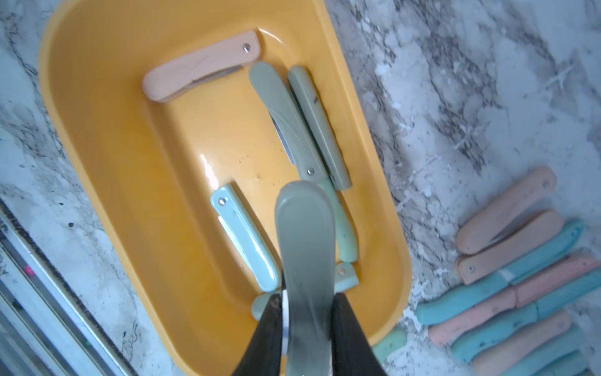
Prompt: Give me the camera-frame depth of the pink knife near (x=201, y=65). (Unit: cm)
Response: about 16.9 cm

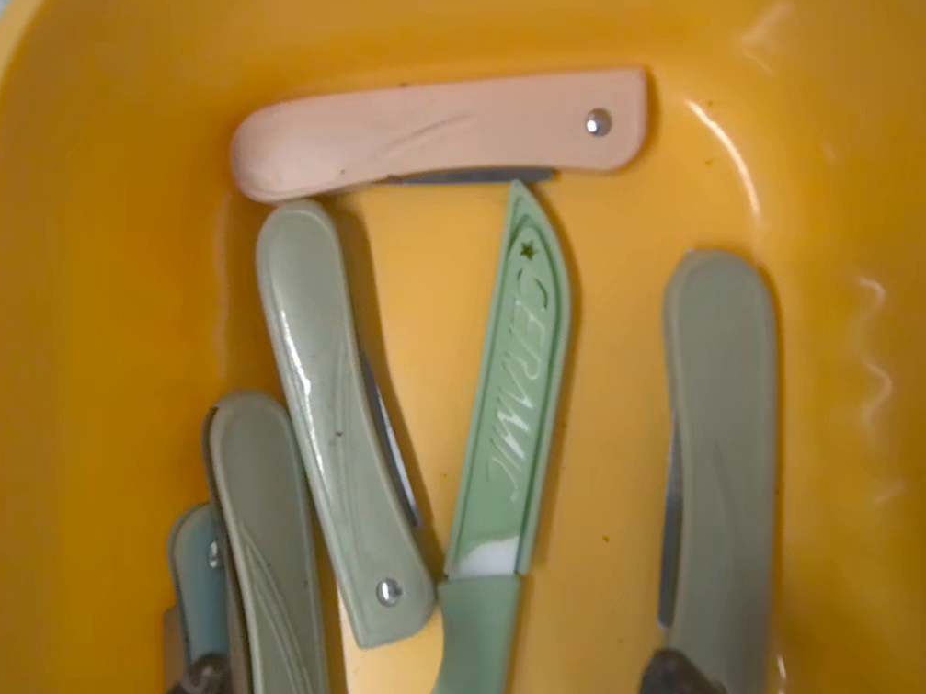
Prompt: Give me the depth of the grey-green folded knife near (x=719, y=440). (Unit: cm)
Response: about 12.7 cm

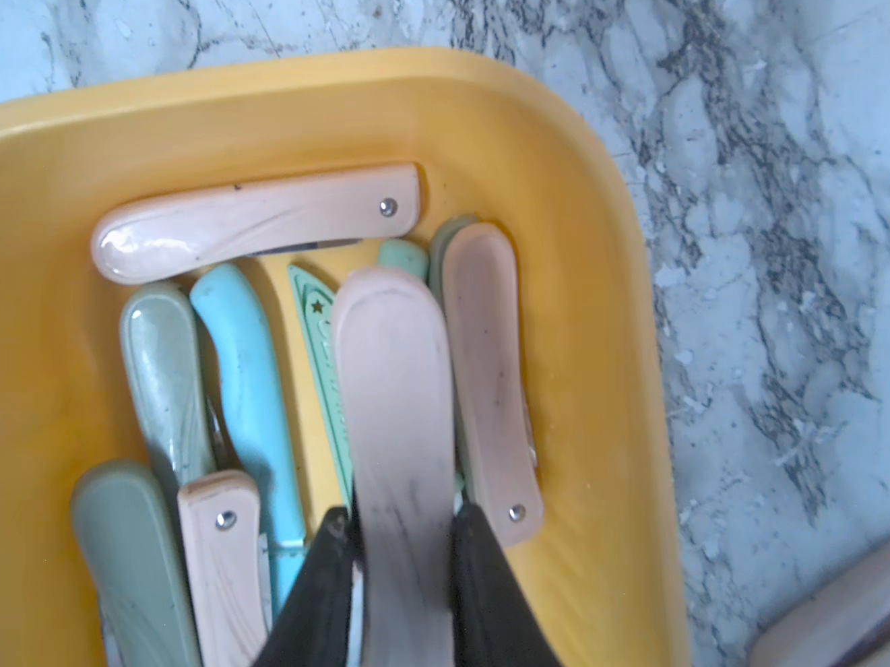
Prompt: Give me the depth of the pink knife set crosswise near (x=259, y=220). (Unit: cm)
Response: about 13.7 cm

